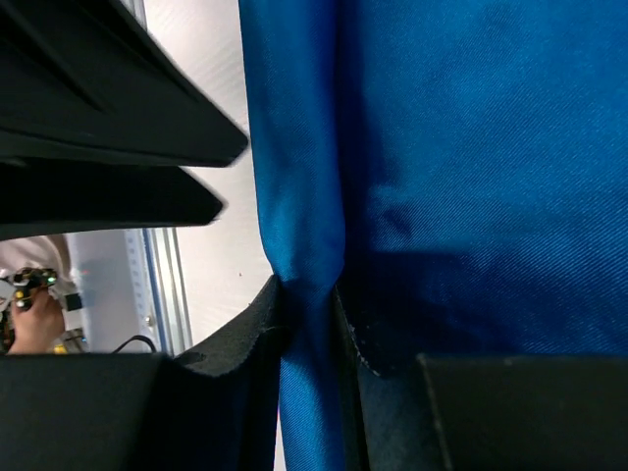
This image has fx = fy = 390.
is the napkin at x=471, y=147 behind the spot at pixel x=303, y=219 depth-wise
No
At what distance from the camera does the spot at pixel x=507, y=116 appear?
Approximately 9.6 centimetres
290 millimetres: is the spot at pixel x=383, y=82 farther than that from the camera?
No
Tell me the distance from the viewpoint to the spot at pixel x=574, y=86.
Approximately 8.5 centimetres
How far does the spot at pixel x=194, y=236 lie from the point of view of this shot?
Approximately 25.9 centimetres
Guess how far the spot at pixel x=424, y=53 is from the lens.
Approximately 11.0 centimetres
